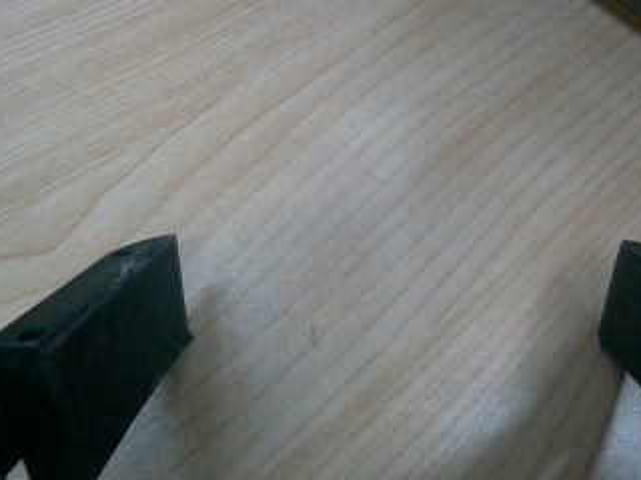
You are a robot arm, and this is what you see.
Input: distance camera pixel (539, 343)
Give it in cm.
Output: 9.2
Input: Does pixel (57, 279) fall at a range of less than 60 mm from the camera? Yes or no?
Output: No
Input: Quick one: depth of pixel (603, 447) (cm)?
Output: 8.3
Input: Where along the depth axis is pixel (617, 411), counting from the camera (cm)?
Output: 8.5
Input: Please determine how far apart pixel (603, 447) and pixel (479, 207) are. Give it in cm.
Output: 5.8
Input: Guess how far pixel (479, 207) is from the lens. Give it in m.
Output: 0.107
